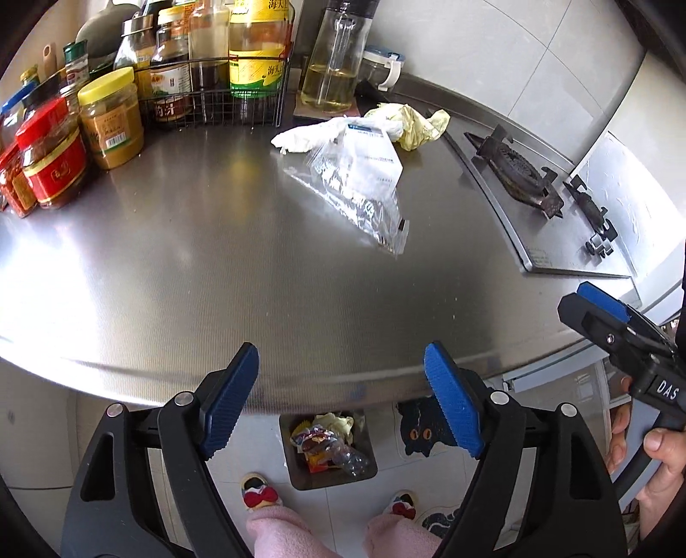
Question: Tell me the distance from the viewpoint to point (357, 288).
Answer: 191 mm

Question: Tell me the distance from the viewpoint to point (462, 393).
Answer: 75 mm

Question: Tell me the distance from the viewpoint to point (393, 106).
Answer: 271 mm

Question: Tell me the distance from the viewpoint to point (144, 126).
Answer: 225 mm

Question: Tell me the distance from the viewpoint to point (263, 481).
Answer: 637 mm

Question: Tell me the distance from the viewpoint to point (275, 194).
Answer: 221 mm

